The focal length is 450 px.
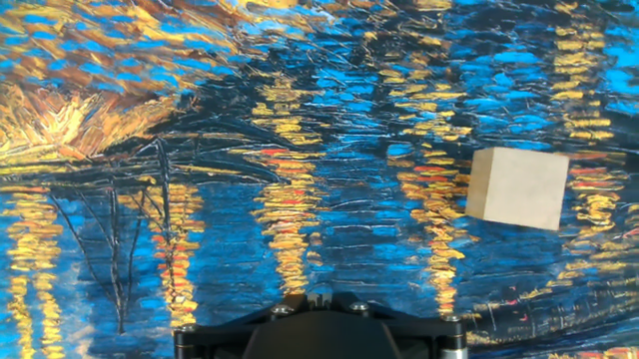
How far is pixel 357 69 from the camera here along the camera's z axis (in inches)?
16.64

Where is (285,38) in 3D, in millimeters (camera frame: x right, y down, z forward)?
(-36, -139, 425)

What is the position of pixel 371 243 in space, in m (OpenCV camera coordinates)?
(0.046, 0.055, 0.424)

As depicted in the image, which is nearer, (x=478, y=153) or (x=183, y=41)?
(x=478, y=153)

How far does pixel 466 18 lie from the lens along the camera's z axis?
16.34 inches

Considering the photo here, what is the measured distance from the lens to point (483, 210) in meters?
0.364

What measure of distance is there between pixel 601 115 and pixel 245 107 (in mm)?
327

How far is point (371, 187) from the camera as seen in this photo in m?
0.423

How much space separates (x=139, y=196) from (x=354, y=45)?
25.1 centimetres

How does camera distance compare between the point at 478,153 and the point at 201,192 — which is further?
the point at 201,192

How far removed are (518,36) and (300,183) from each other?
24.2 centimetres

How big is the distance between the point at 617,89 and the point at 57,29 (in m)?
0.528

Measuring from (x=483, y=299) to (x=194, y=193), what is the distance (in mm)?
289

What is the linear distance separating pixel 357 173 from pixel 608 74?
0.243m

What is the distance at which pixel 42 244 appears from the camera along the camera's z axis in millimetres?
440

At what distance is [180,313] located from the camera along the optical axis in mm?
435

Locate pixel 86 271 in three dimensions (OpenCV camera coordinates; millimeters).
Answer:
(-228, 83, 436)

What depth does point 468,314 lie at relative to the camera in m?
0.419

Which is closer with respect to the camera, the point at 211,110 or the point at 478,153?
the point at 478,153

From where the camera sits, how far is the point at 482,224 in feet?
1.371

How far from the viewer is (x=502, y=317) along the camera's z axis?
1.365 feet
